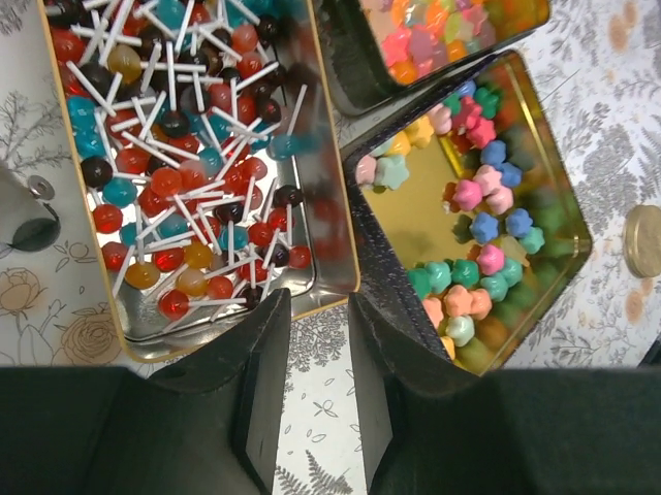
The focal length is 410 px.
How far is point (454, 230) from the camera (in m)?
0.31
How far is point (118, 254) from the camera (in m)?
0.19
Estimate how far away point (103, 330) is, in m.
0.20
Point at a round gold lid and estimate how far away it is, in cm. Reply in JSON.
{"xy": [641, 242], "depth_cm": 44.2}
